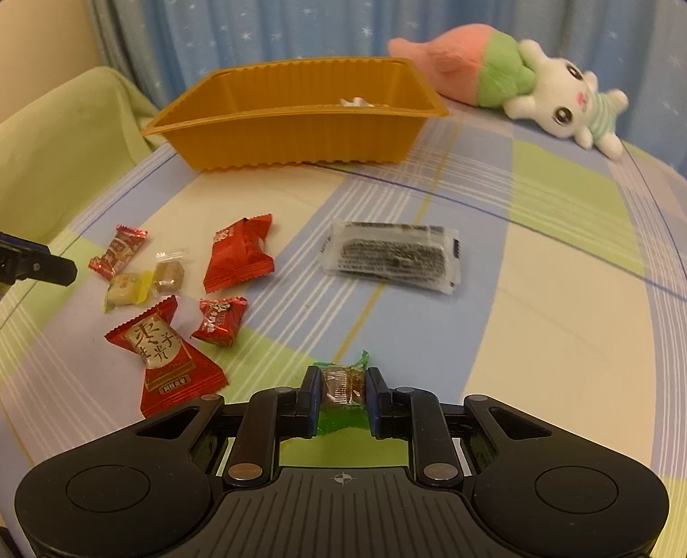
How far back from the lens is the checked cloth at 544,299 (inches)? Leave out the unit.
7.9
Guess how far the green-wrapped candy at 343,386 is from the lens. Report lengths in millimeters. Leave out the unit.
125
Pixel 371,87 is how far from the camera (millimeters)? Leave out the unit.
386
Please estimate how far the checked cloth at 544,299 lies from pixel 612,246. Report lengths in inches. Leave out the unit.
4.9
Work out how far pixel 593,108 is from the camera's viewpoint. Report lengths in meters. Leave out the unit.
0.322
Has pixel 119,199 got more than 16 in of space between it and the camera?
nope
